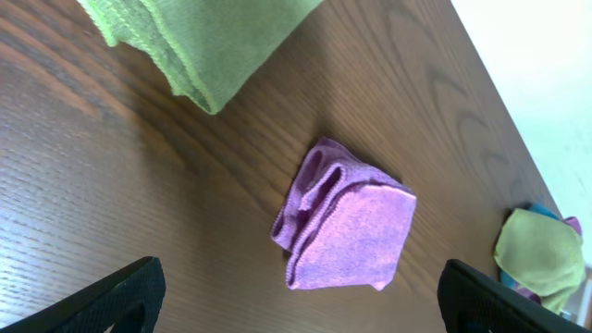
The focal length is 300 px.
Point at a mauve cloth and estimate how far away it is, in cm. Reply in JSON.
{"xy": [342, 225], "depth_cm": 26.3}
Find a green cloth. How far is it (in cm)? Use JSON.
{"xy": [537, 254], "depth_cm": 53.7}
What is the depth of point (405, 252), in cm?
38.7
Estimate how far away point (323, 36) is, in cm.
27.6
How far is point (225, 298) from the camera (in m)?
0.249
